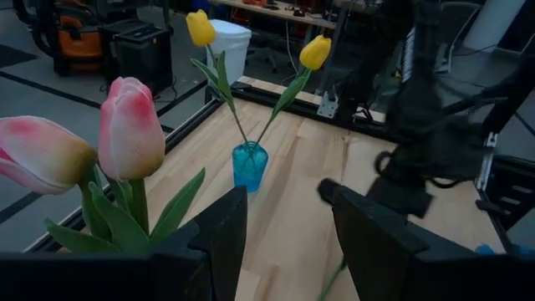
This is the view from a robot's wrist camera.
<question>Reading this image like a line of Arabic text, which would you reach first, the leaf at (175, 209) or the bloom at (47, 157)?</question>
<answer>The leaf</answer>
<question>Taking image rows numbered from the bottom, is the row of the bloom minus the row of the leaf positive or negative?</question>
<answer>Positive</answer>
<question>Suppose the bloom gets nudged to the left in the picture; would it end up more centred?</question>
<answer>No</answer>
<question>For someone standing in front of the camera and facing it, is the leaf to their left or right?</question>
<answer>Right</answer>
